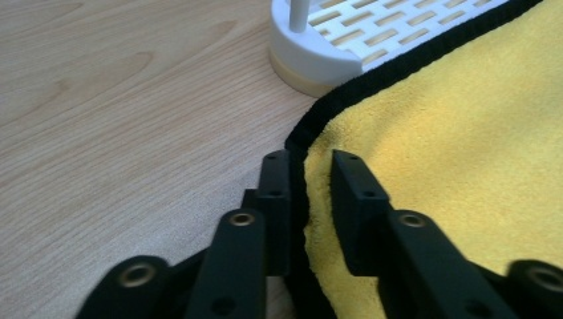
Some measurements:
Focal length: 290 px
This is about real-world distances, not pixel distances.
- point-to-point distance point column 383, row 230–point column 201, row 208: 2.7 inches
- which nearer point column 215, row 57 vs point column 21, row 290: point column 21, row 290
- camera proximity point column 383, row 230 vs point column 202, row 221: point column 383, row 230
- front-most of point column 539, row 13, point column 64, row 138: point column 64, row 138
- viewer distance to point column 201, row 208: 4.3 inches
